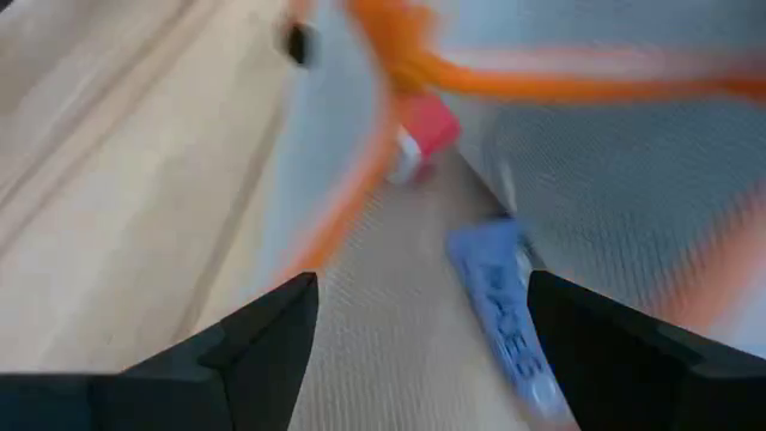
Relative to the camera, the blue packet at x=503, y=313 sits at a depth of 19.8 centimetres.
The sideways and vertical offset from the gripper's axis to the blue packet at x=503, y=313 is 5.0 centimetres to the right and 5.9 centimetres down.
